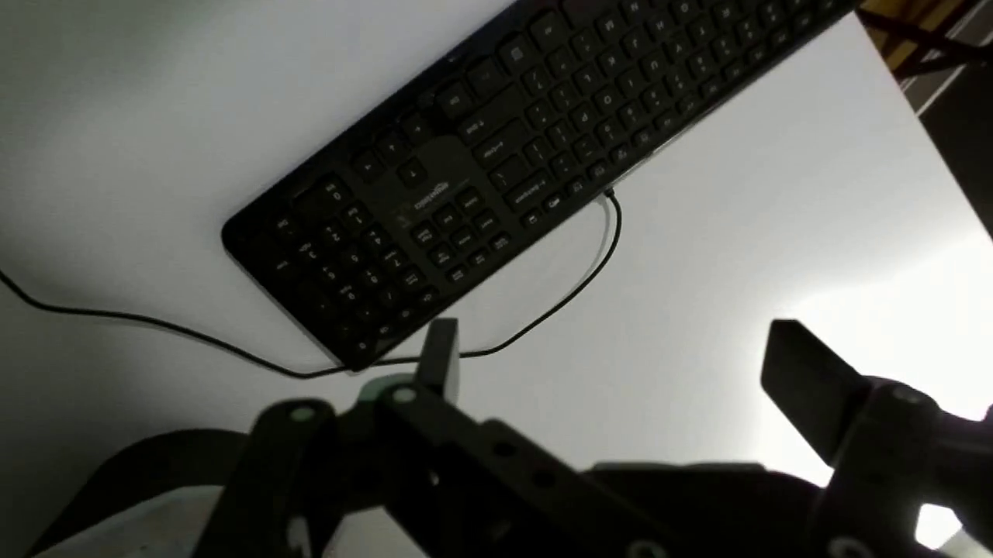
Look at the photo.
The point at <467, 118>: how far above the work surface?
about 1.6 centimetres
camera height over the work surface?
about 37.3 centimetres
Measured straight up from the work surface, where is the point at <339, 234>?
about 1.7 centimetres
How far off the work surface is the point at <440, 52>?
about 0.0 centimetres
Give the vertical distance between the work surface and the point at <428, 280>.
about 1.9 centimetres
